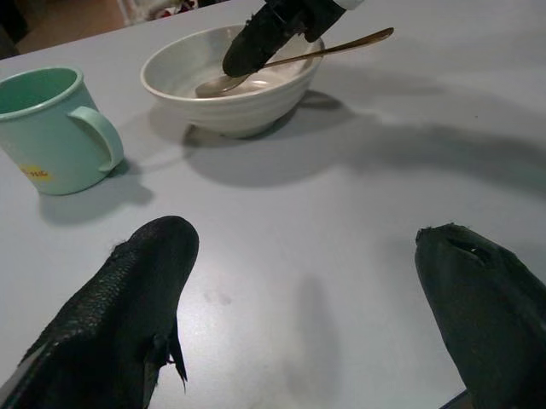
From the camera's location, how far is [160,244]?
0.264 ft

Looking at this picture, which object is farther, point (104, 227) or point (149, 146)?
point (149, 146)

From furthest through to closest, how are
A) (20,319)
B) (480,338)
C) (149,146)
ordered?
(149,146) > (20,319) > (480,338)

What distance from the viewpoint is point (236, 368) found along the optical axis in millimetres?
181

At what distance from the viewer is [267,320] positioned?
19.6 cm

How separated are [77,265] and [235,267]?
0.361 ft

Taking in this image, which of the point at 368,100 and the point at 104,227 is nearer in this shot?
the point at 104,227

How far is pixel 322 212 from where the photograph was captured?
24.5 centimetres

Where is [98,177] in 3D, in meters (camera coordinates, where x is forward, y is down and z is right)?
(0.291, -0.023, -0.147)

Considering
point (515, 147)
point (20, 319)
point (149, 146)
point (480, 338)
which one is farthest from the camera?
point (149, 146)

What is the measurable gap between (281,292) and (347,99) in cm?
21.1

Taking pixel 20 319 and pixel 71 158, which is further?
pixel 71 158

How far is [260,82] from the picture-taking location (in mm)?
356

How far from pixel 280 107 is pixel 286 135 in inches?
1.44

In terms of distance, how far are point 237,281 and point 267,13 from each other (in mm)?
182

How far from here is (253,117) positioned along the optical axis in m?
0.272

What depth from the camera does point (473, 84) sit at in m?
0.329

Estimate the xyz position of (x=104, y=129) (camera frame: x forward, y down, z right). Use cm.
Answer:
(25.3, -5.5, -12.3)

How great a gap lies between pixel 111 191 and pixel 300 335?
0.196 m

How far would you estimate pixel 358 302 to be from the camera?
0.642 feet

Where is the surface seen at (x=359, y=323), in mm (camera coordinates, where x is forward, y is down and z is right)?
(187, 63, 45)

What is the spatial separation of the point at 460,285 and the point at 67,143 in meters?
0.272

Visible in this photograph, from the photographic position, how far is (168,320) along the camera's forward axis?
0.258ft
